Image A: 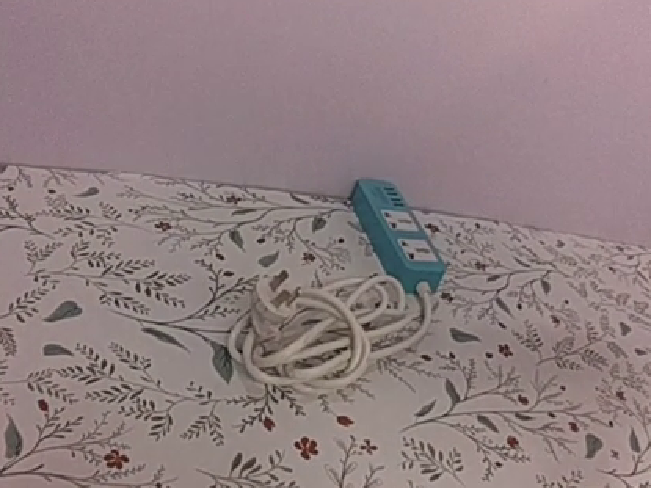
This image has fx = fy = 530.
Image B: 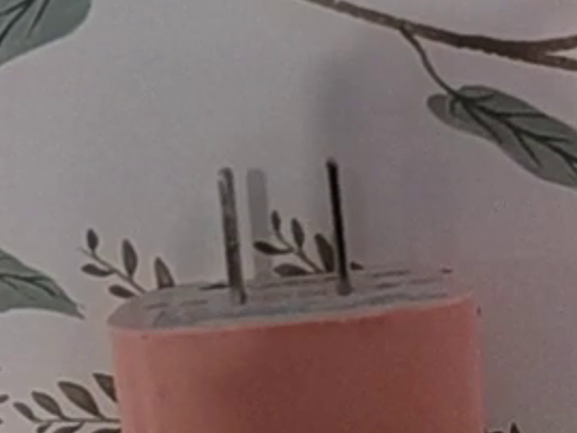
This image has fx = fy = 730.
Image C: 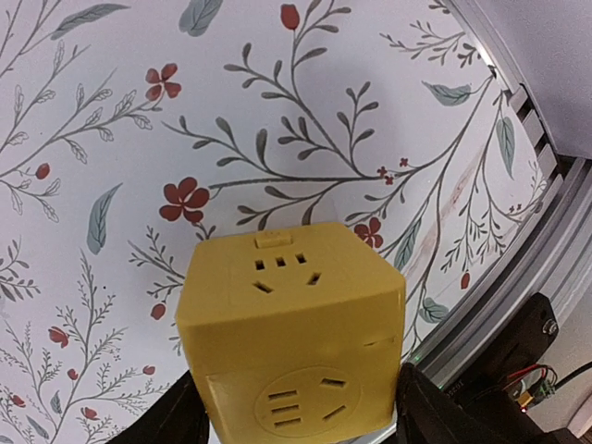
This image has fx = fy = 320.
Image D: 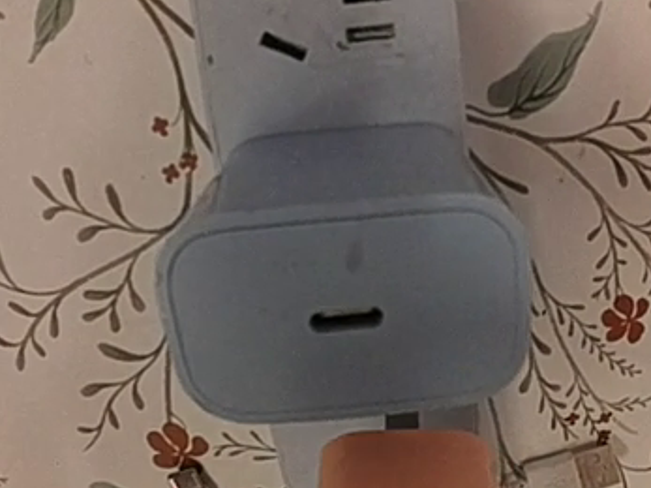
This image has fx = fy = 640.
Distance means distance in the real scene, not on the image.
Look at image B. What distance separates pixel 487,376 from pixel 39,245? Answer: ~6.7 centimetres
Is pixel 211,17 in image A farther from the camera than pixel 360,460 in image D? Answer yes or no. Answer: Yes
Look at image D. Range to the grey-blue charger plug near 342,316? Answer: ~7.1 centimetres
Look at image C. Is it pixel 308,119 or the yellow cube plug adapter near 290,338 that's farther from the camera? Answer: Pixel 308,119
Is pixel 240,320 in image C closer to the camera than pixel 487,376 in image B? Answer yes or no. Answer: Yes
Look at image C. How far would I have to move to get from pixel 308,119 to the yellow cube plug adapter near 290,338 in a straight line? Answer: ~8.0 centimetres
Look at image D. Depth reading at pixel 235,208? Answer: ~7.0 centimetres
